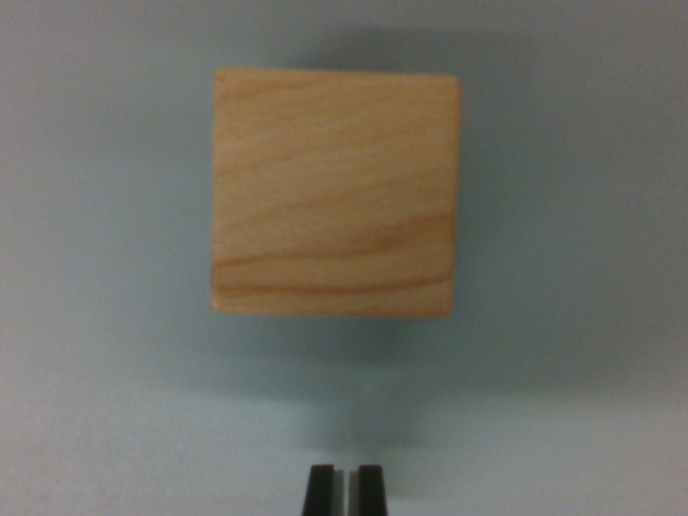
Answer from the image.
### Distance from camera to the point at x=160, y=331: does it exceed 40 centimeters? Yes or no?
No.

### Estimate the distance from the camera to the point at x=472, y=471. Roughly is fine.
It's roughly 17 centimeters from the lens.

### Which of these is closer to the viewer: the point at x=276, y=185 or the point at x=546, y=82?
I'd say the point at x=276, y=185.

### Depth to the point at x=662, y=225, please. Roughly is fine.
The camera is 16 centimeters from the point at x=662, y=225.

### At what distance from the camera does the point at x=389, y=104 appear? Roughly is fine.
I'd say 12 centimeters.

